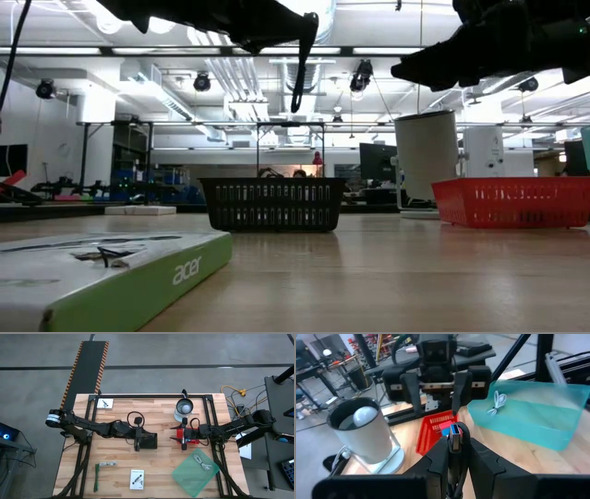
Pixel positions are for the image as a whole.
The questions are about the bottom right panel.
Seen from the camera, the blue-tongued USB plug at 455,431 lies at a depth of 0.09 m.
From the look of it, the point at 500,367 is 0.49 m from the camera.
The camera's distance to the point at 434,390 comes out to 0.28 m.
